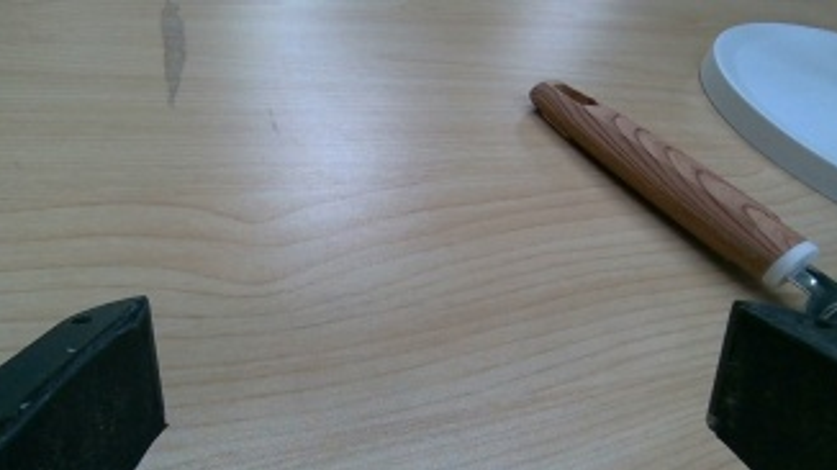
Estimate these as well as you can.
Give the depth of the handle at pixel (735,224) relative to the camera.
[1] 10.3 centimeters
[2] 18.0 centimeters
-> [2] 18.0 centimeters
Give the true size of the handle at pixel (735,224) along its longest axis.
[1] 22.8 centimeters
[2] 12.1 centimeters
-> [2] 12.1 centimeters
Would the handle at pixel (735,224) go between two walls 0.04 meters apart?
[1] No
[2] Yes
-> [2] Yes
